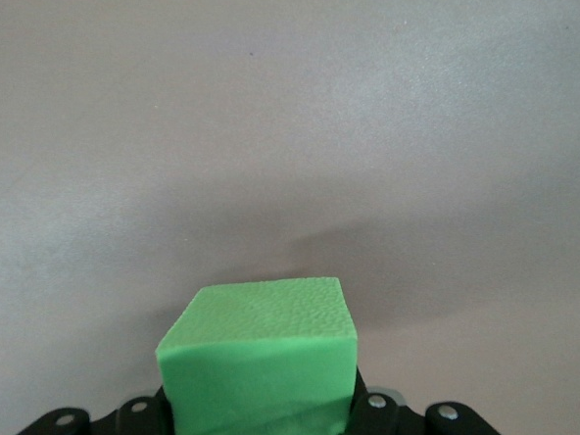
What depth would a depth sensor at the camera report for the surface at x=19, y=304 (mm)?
243 millimeters
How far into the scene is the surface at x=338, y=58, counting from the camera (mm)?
207 millimeters
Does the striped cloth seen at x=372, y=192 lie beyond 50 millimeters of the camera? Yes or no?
not in this picture
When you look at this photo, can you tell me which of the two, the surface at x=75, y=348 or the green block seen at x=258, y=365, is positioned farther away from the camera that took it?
the surface at x=75, y=348
